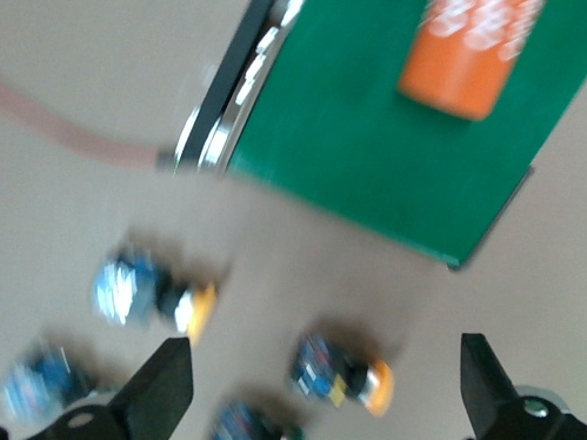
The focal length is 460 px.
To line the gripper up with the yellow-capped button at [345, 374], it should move 0.000 m right and 0.111 m down.
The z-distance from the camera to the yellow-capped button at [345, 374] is 0.354 m.
